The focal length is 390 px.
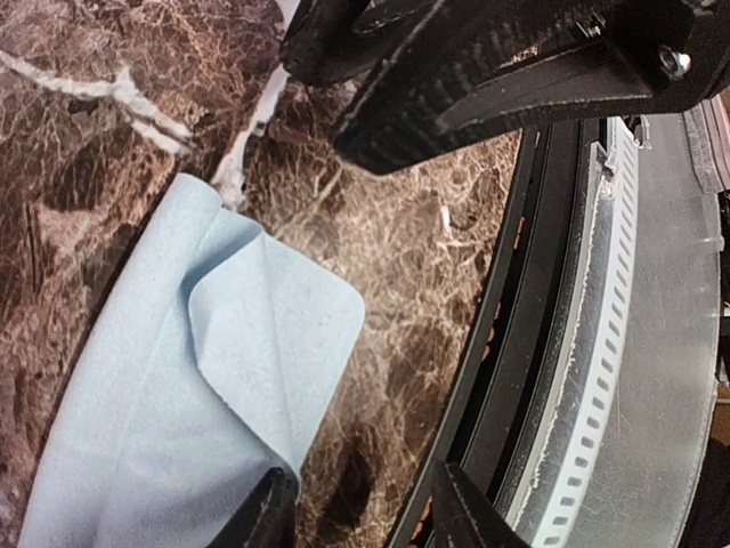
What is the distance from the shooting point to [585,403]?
16.7cm

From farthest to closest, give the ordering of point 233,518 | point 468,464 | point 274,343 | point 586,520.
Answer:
point 586,520, point 468,464, point 274,343, point 233,518

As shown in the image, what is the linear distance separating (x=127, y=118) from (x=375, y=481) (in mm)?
127

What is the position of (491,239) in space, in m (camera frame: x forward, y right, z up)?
(0.144, 0.052, 0.014)

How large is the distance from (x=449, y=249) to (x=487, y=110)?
7.5cm

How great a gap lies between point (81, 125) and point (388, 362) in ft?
0.362

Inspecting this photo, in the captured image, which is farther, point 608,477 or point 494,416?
point 608,477

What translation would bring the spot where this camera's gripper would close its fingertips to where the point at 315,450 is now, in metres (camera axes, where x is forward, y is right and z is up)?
(0.010, -0.014, 0.005)

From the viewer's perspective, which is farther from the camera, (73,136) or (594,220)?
(594,220)

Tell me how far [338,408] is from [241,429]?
0.094ft

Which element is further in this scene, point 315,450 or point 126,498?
point 315,450

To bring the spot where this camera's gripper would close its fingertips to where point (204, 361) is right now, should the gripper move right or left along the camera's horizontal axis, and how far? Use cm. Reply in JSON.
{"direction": "left", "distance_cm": 3.7}

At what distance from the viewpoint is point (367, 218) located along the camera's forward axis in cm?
11.8

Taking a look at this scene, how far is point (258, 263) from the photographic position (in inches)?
3.68

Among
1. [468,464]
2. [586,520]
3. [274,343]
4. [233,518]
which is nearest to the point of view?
[233,518]

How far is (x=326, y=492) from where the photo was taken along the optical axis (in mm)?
102

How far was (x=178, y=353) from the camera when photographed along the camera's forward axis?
0.283ft

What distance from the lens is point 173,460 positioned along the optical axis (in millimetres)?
82

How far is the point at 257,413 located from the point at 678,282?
35.8 cm

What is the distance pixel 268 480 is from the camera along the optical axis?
0.269ft

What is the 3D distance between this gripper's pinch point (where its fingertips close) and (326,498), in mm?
18

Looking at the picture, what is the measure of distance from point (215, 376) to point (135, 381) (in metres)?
0.020

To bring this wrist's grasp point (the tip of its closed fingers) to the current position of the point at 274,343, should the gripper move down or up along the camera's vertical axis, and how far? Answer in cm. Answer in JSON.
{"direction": "up", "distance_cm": 3.7}

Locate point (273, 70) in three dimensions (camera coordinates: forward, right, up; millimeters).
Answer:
(107, -25, 63)

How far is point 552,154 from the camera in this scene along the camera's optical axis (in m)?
0.176

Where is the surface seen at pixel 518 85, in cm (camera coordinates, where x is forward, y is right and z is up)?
(6.2, 3.0, 3.5)

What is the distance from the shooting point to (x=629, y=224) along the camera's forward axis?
0.212 meters
